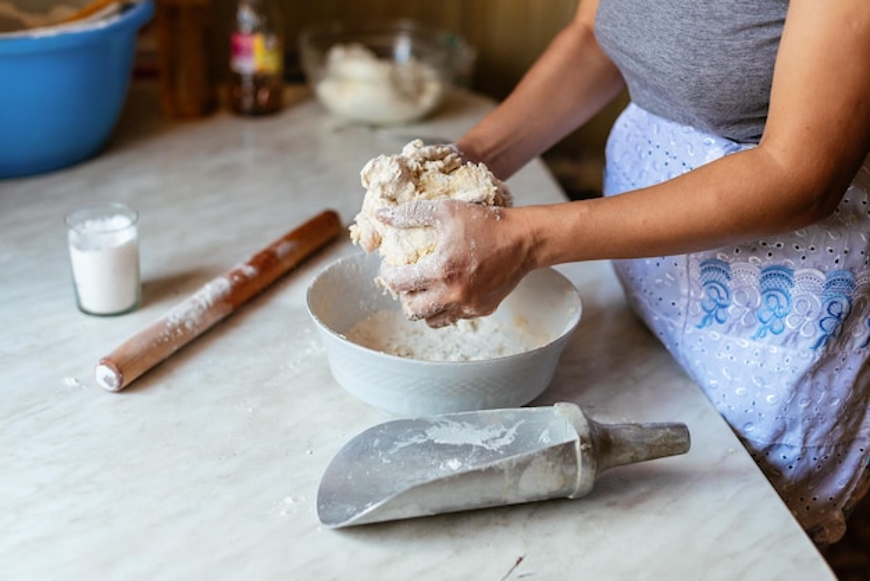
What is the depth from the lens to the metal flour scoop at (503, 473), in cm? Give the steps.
Opposite edges: (318, 485), (691, 436)
Physical span parallel to the image plane ≈ 38.1 cm
Span in the image = √((691 − 318)² + (485 − 436)²) = 376 px
Focal length ≈ 940 px
Depth = focal length × physical span ÷ span in the image = 940 × 38.1 ÷ 376 = 95.2 cm
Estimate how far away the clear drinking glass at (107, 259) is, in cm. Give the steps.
Opposite edges: (99, 204), (113, 315)
Physical span parallel to the image plane ≈ 15.2 cm
Span in the image = √((113 − 99)² + (315 − 204)²) = 112 px
Depth = focal length × physical span ÷ span in the image = 940 × 15.2 ÷ 112 = 127.6 cm
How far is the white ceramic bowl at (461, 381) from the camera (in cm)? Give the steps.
Opposite edges: (306, 297), (580, 320)
Physical span parallel to the image plane ≈ 31.7 cm
Span in the image = √((580 − 306)² + (320 − 297)²) = 275 px
Depth = focal length × physical span ÷ span in the image = 940 × 31.7 ÷ 275 = 108.4 cm
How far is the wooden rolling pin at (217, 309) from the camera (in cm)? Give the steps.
Opposite edges: (98, 385), (338, 212)
Physical span parallel to the image plane ≈ 40.0 cm
Span in the image = √((338 − 98)² + (385 − 212)²) = 296 px
Depth = focal length × physical span ÷ span in the image = 940 × 40.0 ÷ 296 = 127.0 cm
